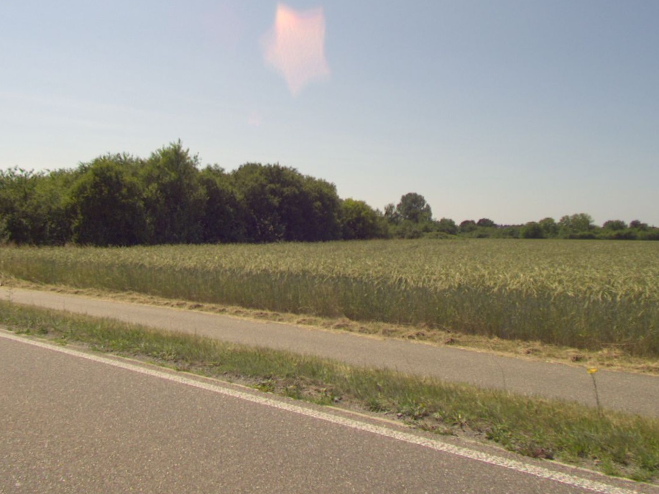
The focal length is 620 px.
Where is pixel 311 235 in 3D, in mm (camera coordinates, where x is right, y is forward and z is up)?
(-1609, 53452, 983)

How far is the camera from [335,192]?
66.9 meters

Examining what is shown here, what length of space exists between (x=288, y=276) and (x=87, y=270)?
837 centimetres

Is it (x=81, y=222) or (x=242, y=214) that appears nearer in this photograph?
(x=81, y=222)

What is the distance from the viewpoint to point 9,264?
22.9m

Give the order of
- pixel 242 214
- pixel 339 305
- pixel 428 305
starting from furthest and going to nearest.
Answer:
pixel 242 214 > pixel 339 305 > pixel 428 305

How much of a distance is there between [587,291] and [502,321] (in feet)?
5.20

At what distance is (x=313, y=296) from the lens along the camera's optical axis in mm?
14218

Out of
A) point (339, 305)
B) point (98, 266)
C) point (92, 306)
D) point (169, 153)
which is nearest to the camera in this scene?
point (339, 305)

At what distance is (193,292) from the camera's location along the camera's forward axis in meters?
16.7

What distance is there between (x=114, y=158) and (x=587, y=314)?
47055mm

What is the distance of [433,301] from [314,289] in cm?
300

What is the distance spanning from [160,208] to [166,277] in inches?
1039

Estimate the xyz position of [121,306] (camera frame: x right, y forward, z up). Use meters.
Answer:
(-5.29, 15.49, -1.48)

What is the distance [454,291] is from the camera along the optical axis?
41.3ft

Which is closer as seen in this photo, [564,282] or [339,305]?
[564,282]

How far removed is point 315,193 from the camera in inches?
2152

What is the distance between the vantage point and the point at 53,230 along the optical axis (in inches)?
1504

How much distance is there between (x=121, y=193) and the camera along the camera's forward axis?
41.0 metres

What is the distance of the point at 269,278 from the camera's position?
49.9ft

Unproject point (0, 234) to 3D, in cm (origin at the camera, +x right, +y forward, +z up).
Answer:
(-1915, 3479, 68)

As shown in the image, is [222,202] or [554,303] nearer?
[554,303]

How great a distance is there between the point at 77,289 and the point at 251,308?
7.86 metres
